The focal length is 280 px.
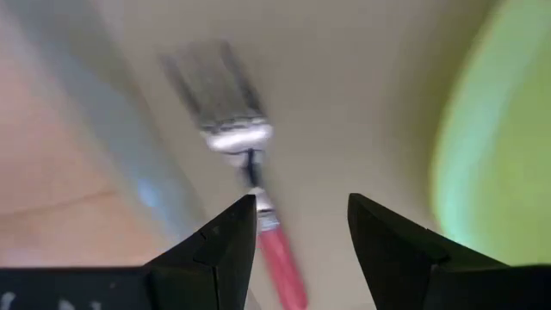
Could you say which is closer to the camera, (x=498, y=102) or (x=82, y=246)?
(x=498, y=102)

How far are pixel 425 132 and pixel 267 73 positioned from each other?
79 mm

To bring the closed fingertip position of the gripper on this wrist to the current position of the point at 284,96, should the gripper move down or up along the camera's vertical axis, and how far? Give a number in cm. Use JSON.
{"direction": "up", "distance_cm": 4.4}

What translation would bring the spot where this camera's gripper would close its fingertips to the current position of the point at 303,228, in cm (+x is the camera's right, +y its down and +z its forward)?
(0.5, 2.3, 5.4)

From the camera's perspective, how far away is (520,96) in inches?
4.41

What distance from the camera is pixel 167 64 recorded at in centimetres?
10.1

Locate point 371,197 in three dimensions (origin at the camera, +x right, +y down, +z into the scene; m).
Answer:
(0.051, 0.022, 0.153)

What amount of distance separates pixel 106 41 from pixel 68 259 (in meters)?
0.130

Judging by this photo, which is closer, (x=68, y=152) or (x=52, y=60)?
(x=52, y=60)

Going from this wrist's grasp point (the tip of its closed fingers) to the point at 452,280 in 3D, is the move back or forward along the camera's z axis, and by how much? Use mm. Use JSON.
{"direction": "back", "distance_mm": 60}

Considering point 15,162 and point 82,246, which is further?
point 82,246

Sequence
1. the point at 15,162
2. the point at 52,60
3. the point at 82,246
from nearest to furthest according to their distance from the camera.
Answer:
the point at 52,60
the point at 15,162
the point at 82,246

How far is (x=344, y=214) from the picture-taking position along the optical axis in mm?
162

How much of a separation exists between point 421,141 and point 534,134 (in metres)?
0.047

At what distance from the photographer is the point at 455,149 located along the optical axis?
0.117 metres

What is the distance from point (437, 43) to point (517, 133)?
57mm

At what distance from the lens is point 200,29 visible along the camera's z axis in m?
0.097

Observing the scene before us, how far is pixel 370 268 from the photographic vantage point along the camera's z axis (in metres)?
0.084

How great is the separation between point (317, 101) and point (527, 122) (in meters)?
0.092

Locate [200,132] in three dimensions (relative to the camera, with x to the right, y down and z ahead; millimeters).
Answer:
(-33, -11, 119)

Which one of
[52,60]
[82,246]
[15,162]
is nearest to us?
[52,60]

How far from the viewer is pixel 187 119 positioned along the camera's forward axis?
4.51 inches

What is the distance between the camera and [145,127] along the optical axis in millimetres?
114

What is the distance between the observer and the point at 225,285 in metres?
0.065

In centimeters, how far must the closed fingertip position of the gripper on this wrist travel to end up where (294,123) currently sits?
3.7

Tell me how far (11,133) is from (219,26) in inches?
3.80

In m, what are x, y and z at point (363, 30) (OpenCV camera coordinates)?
(0.033, -0.048, 0.105)
